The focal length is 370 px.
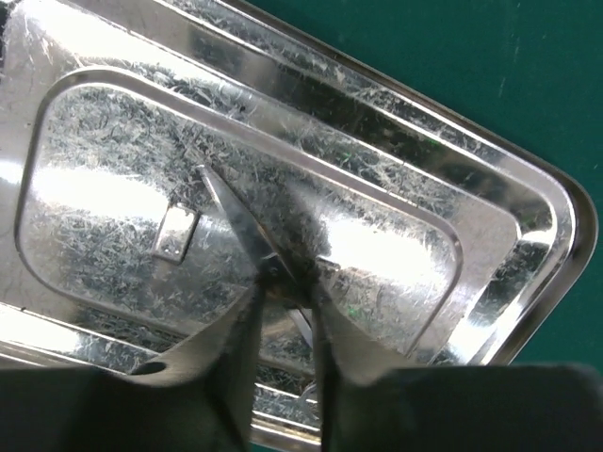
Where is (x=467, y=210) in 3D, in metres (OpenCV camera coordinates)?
(0.063, -0.007, 0.144)

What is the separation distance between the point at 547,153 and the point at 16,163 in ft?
0.635

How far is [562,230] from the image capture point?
5.83 inches

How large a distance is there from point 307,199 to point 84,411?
0.364ft

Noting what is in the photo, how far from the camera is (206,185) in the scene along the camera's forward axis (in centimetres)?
13.4

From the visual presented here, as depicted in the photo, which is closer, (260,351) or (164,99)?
(164,99)

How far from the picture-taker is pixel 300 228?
0.142 m

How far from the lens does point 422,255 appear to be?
150 mm

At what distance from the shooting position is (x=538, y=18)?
0.122 m

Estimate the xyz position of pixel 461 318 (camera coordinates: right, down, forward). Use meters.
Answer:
(0.068, 0.040, 0.162)

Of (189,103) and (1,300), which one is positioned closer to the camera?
(189,103)

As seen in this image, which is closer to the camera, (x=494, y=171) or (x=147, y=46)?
(x=147, y=46)

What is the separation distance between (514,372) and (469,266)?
0.423ft

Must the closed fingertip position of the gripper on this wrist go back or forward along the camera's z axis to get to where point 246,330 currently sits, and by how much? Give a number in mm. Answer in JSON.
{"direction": "back", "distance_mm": 45}

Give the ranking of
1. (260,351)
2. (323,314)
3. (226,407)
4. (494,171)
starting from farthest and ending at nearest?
(260,351) > (494,171) > (323,314) > (226,407)

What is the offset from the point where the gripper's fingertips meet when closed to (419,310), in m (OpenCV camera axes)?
(0.057, 0.011, 0.011)

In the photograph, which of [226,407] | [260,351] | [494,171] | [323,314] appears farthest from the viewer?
[260,351]

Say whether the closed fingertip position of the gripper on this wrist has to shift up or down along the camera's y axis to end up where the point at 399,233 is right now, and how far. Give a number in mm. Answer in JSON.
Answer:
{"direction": "up", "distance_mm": 23}

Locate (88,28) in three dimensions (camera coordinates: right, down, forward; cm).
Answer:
(-6.9, -6.3, 11.4)

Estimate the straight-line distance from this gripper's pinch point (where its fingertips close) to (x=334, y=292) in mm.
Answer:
20

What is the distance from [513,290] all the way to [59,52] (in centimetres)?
19.2

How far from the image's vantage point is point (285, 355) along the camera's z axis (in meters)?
0.163

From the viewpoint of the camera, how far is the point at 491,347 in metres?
0.167

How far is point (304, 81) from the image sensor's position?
12.4cm

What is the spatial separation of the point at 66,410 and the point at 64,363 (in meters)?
0.158

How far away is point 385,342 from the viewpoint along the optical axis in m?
0.163

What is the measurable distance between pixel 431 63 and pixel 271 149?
62 millimetres
